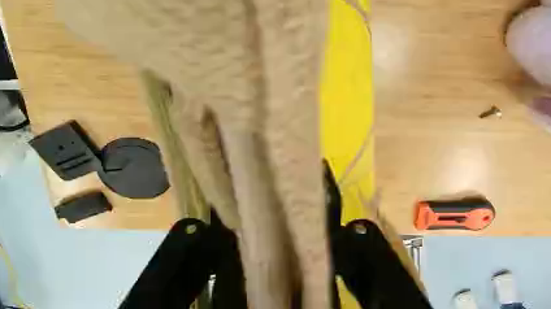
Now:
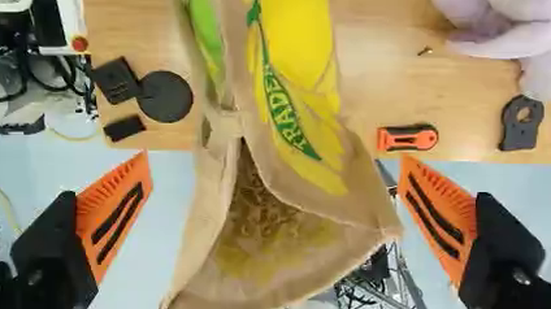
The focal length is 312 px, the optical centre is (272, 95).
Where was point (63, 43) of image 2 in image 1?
[13, 76]
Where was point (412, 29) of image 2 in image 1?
[476, 83]
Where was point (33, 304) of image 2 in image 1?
on the gripper
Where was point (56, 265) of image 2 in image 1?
on the gripper
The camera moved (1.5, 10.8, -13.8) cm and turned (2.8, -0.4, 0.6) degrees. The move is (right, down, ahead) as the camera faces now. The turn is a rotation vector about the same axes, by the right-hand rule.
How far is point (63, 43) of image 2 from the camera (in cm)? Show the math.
Match in image 1: (13, 76)
Lens distortion: small
Corrected for the turn = (13, 76) rotated by (-2.8, 0.4, -0.6) degrees = (17, 94)
Parallax in y = 94 − 43 = 51 px
Pixels from centre = 94 − 95 = -1 px
Depth = (focal length × move down − pixels from centre × move ahead) ÷ parallax = (312 × 10.8 − (-1) × (-13.8)) ÷ 51 = (3369.6 − 13.8) ÷ 51 = 3355.8 ÷ 51 = 65.8 cm
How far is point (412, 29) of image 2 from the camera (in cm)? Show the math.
Match in image 1: (476, 83)
Lens distortion: small
Corrected for the turn = (476, 83) rotated by (-2.8, 0.4, -0.6) degrees = (479, 96)
Parallax in x = 479 − 412 = 67 px
Pixels from centre = 479 − 272 = 207 px
Depth = (focal length × move right − pixels from centre × move ahead) ÷ parallax = (312 × 1.5 − 207 × (-13.8)) ÷ 67 = (468 − (-2856.6)) ÷ 67 = 3324.6 ÷ 67 = 49.6 cm
